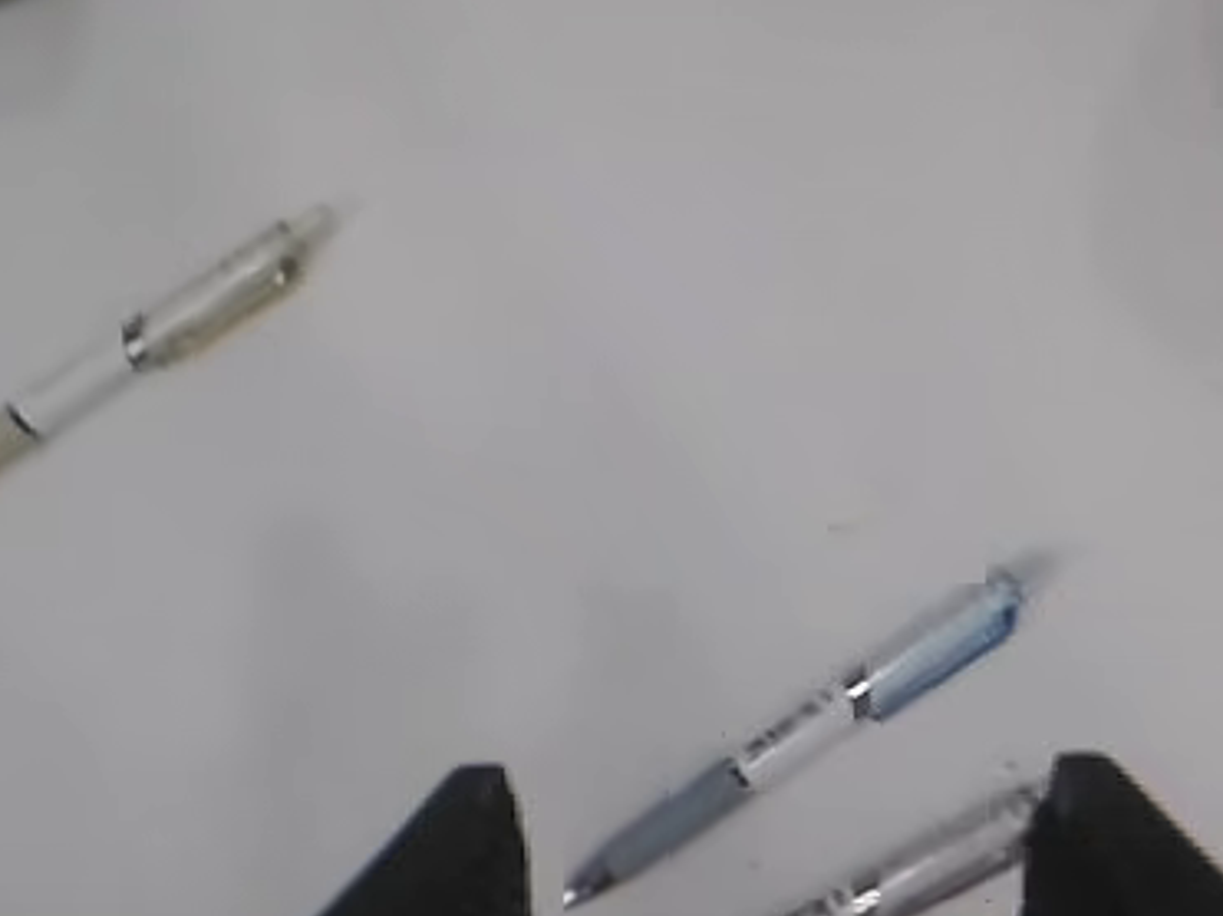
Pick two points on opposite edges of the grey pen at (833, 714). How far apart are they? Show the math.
True size ≈ 14.0 cm
Endpoints: (566, 893), (1029, 584)
Apparent size = √((1029 − 566)² + (893 − 584)²) = 557 px
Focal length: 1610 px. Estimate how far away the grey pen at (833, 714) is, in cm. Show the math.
Depth = focal length × true size / apparent size = 1610 × 14.0 / 557 = 40.5 cm
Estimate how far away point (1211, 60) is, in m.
0.431
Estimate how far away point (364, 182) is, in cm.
43.8
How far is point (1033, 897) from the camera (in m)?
0.114
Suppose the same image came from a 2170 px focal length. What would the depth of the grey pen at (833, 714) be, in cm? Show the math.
Depth = focal length × true size / apparent size = 2170 × 14.0 / 557 = 54.5 cm
